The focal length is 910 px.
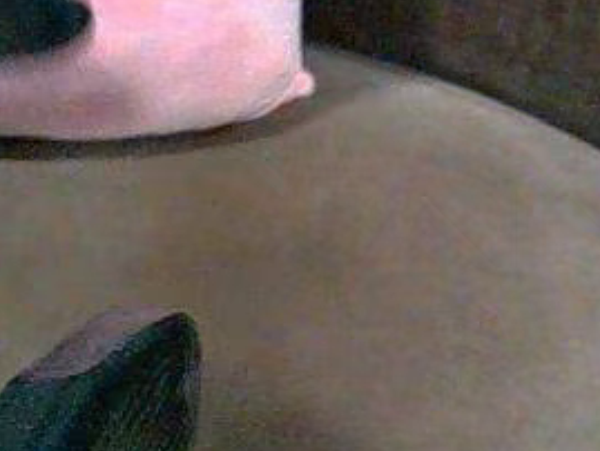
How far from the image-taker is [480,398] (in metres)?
0.464

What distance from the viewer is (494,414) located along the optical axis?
458 millimetres

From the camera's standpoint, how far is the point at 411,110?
25.12 inches

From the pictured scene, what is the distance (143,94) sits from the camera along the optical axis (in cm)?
57.2

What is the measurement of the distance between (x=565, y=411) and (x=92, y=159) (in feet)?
1.058

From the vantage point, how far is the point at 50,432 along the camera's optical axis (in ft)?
0.242

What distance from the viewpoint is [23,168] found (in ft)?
1.877

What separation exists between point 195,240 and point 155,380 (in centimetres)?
44.1

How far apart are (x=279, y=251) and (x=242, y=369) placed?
0.275 ft

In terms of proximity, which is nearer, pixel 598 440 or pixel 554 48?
pixel 598 440

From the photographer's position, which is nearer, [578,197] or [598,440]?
[598,440]

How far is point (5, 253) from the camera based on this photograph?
0.526m

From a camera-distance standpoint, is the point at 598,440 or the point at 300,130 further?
the point at 300,130

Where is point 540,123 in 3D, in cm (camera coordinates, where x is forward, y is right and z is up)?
(64.3, 17.6, 7.5)

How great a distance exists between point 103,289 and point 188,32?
0.162 metres

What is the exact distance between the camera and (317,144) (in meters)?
0.600

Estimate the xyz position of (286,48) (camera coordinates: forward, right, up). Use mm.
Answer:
(600, -8, 117)

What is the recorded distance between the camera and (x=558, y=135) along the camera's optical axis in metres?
0.634

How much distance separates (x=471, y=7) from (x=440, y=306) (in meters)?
0.242

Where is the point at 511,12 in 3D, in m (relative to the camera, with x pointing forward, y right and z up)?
(0.616, 0.148, 0.150)

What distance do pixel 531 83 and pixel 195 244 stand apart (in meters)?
0.275
